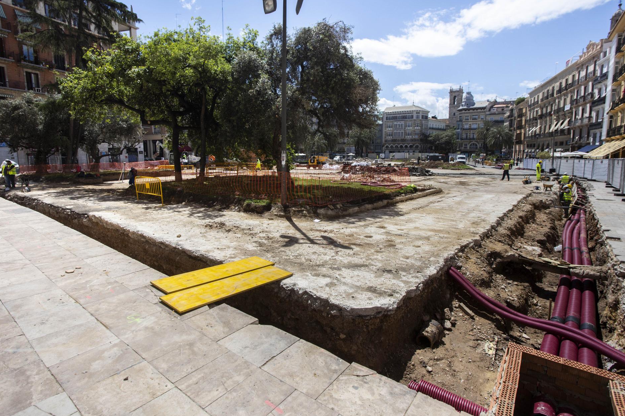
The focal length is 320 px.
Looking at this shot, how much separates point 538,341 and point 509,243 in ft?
12.7

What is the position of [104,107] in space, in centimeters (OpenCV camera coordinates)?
(-1037, -501, 1570)

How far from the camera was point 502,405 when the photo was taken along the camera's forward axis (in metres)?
2.85

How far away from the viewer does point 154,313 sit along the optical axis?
384 cm

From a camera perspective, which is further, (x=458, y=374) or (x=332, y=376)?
(x=458, y=374)

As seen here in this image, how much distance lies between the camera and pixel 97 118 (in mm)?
16341

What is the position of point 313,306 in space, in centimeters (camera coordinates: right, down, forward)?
(1, 132, 436)

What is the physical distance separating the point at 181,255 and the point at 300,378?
14.5 ft

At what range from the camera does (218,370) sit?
2885 mm

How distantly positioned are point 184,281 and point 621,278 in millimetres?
6826

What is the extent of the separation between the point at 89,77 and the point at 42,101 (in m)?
13.5

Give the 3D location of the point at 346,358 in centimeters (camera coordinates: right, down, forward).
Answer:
(43, 191, 414)

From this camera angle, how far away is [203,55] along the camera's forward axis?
12399mm

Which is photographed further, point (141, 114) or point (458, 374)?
point (141, 114)

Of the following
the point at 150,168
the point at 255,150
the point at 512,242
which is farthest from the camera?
the point at 150,168

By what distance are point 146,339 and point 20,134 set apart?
1020 inches

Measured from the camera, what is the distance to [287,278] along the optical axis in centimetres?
494

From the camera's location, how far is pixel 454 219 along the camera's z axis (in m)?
10.1

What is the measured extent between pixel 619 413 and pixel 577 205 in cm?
1449

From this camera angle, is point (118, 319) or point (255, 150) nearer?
point (118, 319)

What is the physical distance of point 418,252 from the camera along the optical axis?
649 cm

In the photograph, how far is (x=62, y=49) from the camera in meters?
21.9

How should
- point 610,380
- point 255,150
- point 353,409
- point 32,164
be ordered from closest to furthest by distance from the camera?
point 353,409 → point 610,380 → point 255,150 → point 32,164
